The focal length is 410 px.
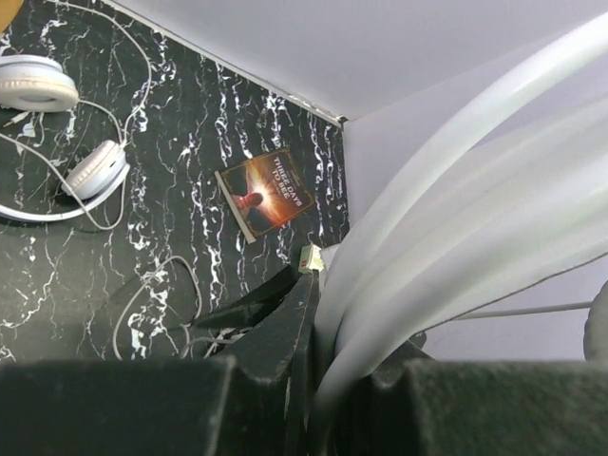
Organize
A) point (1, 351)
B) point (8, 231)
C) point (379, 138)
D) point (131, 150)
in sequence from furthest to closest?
point (379, 138)
point (131, 150)
point (8, 231)
point (1, 351)

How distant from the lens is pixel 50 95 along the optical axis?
524 mm

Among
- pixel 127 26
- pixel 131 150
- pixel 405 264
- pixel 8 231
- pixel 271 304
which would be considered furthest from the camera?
pixel 127 26

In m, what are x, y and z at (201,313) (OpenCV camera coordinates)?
(-0.163, 0.137, 0.676)

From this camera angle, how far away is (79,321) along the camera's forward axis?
545mm

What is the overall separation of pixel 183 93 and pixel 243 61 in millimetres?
177

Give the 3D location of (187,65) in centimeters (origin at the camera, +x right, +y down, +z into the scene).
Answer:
(-21.1, -29.8, 76.8)

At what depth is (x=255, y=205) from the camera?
80.0cm

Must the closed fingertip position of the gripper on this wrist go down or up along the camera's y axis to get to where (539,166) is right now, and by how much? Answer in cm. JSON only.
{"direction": "up", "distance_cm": 3.2}

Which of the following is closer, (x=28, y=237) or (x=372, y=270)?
(x=372, y=270)

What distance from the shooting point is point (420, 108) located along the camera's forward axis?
38.90 inches

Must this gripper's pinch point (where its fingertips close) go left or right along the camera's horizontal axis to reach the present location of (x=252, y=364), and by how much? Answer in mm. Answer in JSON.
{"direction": "left", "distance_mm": 19}

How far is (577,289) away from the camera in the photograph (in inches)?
27.30

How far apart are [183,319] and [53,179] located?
266 mm

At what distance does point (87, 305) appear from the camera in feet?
1.828

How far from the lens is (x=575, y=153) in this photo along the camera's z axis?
3.00 inches

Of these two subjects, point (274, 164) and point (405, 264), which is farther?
point (274, 164)

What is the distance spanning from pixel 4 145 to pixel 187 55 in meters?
0.360

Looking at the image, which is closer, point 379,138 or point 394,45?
point 394,45

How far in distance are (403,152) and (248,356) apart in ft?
3.219

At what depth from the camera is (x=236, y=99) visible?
0.841m

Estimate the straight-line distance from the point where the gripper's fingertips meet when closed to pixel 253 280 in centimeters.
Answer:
63.2

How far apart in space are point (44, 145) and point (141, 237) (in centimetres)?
17.0

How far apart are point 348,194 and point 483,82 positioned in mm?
418

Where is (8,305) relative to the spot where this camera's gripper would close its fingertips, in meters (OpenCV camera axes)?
(-0.351, 0.071, 0.348)

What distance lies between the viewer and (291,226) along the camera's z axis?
0.875 m

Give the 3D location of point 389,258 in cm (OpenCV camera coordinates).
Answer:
(2.0, 0.7, 9.6)
